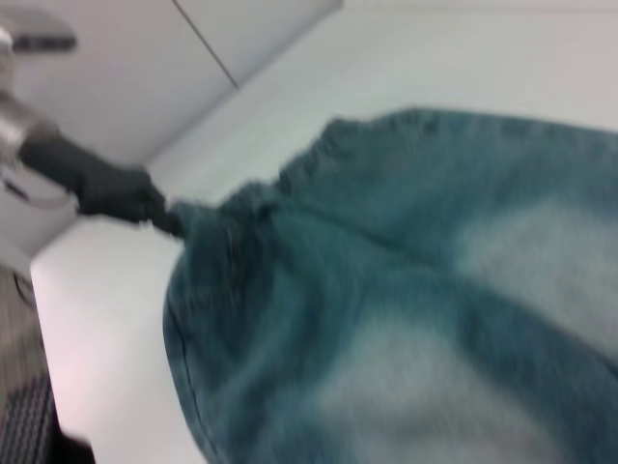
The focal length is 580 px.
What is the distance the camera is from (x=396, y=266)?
0.400 metres

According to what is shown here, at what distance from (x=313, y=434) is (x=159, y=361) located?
199mm

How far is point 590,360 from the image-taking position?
0.942 ft

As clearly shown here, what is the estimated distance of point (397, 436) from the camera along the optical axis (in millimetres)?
315

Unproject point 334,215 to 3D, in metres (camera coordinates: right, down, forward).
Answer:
(0.016, -0.015, 0.494)

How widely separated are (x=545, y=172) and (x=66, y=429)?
1.422ft

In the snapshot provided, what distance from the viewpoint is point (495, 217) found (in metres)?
0.391

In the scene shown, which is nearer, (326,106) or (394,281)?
(394,281)

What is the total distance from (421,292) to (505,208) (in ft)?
0.274

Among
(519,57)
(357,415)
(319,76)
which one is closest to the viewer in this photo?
(357,415)

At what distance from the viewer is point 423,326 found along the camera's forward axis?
0.352 meters

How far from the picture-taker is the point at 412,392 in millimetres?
328

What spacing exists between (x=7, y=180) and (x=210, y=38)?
1.107 feet

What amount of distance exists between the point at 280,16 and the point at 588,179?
618 millimetres

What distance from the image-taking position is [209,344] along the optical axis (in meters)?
0.454

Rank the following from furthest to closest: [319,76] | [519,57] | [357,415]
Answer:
[319,76], [519,57], [357,415]

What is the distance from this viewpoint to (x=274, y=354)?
0.408 m

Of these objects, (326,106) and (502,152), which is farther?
(326,106)

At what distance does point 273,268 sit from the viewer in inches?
18.97

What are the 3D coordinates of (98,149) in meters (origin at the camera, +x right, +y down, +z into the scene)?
(-0.305, -0.118, 0.826)

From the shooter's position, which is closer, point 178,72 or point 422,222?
point 422,222

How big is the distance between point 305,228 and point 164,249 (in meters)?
0.220

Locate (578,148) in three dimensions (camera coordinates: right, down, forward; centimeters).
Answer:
(17.7, -5.7, 39.6)
